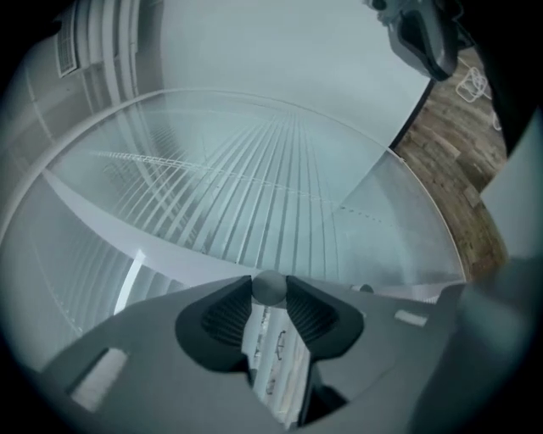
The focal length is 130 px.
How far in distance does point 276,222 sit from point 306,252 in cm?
5.8

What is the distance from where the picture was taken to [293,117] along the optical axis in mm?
519

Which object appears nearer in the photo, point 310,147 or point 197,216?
point 197,216

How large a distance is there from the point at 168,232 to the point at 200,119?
0.418 metres

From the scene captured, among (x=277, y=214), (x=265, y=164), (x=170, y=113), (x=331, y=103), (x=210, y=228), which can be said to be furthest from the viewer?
(x=331, y=103)

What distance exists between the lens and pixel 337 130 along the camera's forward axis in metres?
0.552

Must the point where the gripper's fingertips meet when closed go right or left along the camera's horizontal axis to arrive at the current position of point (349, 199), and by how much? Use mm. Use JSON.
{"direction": "right", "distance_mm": 162}

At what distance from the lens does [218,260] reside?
0.103 meters

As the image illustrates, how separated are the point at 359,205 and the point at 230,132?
378mm

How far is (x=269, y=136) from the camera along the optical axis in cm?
33.7

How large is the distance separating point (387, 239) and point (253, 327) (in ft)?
0.930

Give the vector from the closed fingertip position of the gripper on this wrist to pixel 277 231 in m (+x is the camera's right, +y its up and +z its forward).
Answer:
(0.000, 0.032, 0.061)

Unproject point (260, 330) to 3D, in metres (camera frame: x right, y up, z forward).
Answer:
(-0.010, -0.108, 0.096)

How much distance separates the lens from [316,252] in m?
0.163

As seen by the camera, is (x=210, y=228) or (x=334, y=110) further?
(x=334, y=110)

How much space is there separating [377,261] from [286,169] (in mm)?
246

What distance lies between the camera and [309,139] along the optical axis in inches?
15.25

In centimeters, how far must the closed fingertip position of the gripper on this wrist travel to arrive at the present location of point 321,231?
10.5

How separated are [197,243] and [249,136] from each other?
12.42 inches

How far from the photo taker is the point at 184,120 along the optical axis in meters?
0.316

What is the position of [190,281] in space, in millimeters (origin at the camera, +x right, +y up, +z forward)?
(-67, -55, 89)

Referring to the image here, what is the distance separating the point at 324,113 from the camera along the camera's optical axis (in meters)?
0.687

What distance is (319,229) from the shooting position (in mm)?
188

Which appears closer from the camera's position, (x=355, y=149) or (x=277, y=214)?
(x=277, y=214)

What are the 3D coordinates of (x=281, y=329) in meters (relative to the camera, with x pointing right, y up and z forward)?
(0.009, -0.110, 0.099)

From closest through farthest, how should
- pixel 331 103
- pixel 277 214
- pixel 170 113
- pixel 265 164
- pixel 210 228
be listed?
pixel 210 228 → pixel 277 214 → pixel 265 164 → pixel 170 113 → pixel 331 103
